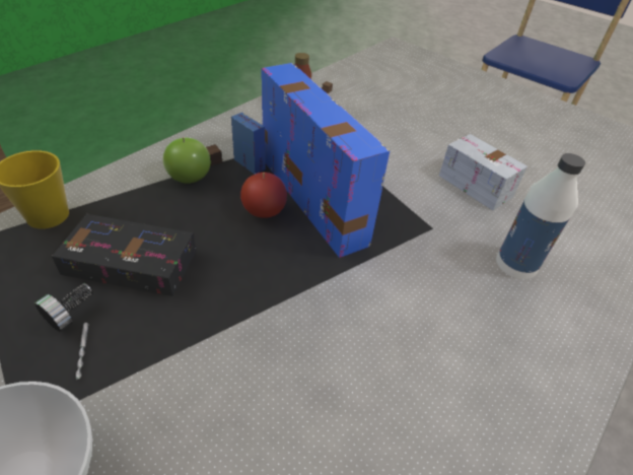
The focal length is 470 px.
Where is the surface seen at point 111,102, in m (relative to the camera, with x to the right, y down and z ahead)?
(-1.111, -0.733, 2.529)

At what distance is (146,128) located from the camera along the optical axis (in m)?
2.370

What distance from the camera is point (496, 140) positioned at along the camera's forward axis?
3.326ft

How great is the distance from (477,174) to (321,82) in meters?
0.498

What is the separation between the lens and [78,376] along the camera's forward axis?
56.0 cm

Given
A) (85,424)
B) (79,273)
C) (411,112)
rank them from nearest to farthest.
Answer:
(85,424), (79,273), (411,112)

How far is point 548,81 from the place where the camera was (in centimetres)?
202.4

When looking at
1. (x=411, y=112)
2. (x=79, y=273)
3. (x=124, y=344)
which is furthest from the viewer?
(x=411, y=112)

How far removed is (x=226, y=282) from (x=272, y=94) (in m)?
0.318

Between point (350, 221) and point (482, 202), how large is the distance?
30.4cm

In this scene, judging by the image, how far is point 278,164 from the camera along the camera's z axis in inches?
33.07

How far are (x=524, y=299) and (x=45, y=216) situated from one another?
739 mm

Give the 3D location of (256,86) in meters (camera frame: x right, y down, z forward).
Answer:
(-0.357, -0.890, 2.761)

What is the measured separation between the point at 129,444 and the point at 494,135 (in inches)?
35.77

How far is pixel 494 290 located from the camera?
70.6cm

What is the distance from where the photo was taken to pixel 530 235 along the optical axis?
0.671 metres

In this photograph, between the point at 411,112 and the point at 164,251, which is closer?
the point at 164,251

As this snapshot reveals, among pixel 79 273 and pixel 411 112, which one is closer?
pixel 79 273

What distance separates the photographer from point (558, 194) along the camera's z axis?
62.3cm

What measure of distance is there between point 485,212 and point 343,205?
1.030 ft

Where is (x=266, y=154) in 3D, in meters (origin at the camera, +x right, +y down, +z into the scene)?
(-0.094, -0.156, 0.879)

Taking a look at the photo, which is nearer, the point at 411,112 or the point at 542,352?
the point at 542,352

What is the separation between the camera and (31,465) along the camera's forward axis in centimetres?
48.7
